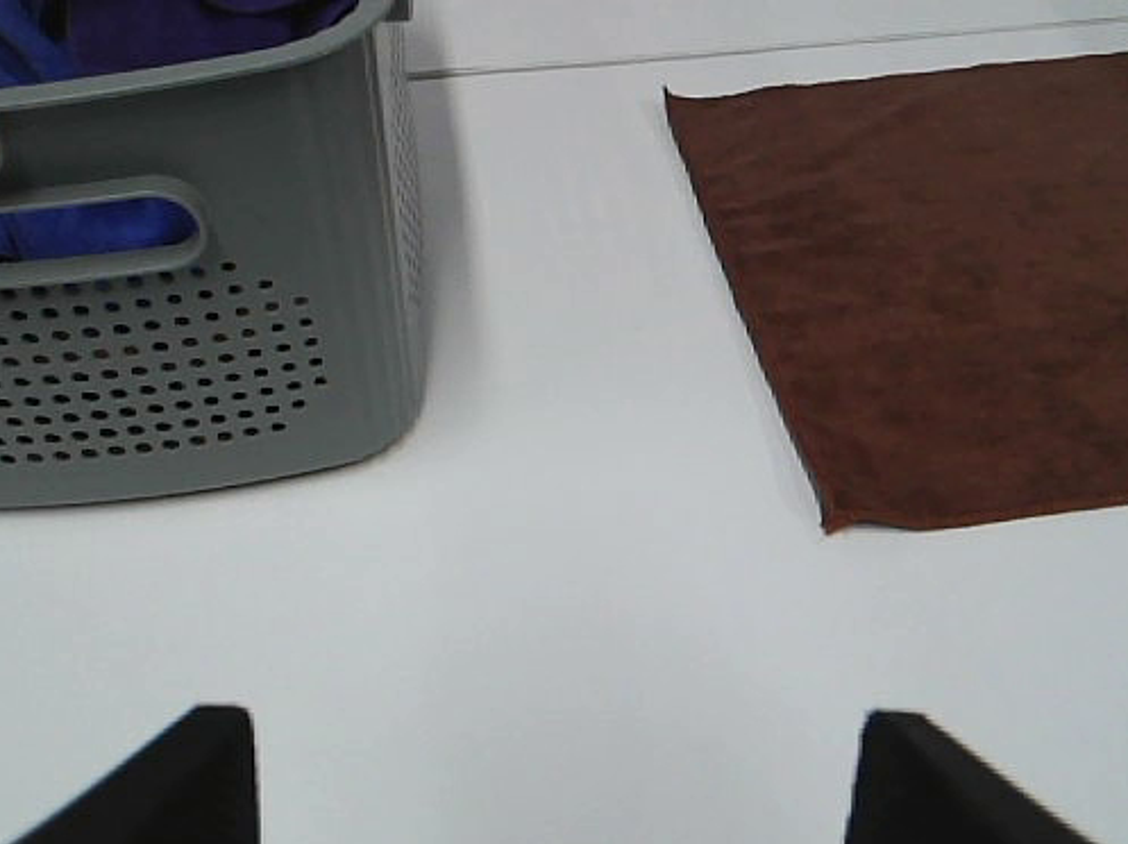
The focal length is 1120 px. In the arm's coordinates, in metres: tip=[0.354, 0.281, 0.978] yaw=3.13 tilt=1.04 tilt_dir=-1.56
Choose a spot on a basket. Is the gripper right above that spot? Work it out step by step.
Basket: pixel (132, 296)
Where the gripper would land: below the image
Gap right in the image ≈ -0.145 m
Gap up in the image ≈ 0.238 m
Image right, in the arm's axes = (cos(yaw), sin(yaw)) = (cos(3.13), sin(3.13)) = (-1.000, 0.012)
Image up, in the arm's axes = (-sin(yaw), cos(yaw)) = (-0.012, -1.000)
Move = gap right × image right + gap up × image up = -0.145 × (-1.000, 0.012) + 0.238 × (-0.012, -1.000) = (0.142, -0.240) m
New position = tip + move = (0.354, 0.281) + (0.142, -0.240) = (0.496, 0.041) m
Distance to move = √(0.142² + (-0.240)²) = 0.279 m
Lined up (within 0.02 m)? 0.279 ≥ 0.02, so no
